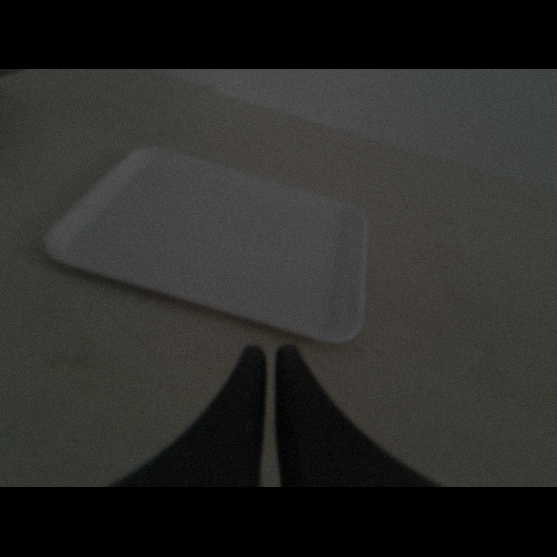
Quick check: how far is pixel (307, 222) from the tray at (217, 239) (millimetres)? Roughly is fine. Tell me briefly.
About 101mm.
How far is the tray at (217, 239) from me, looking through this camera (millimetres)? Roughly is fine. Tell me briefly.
Roughly 394mm.
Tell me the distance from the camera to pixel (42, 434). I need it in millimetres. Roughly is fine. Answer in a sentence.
The camera is 241mm from pixel (42, 434).
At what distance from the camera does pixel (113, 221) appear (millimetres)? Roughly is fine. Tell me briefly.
Maybe 382mm.
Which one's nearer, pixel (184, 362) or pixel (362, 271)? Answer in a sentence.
Pretty sure it's pixel (184, 362).
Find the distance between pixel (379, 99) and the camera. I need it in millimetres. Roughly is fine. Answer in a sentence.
It's roughly 590mm from the lens.
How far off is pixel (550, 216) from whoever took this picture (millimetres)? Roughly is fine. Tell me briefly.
567mm from the camera.
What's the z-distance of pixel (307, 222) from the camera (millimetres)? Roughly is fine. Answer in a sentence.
The camera is 441mm from pixel (307, 222).
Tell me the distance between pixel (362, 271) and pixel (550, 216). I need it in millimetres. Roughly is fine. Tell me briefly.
337mm or so.
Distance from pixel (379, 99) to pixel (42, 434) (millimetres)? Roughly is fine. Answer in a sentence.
It's about 544mm.
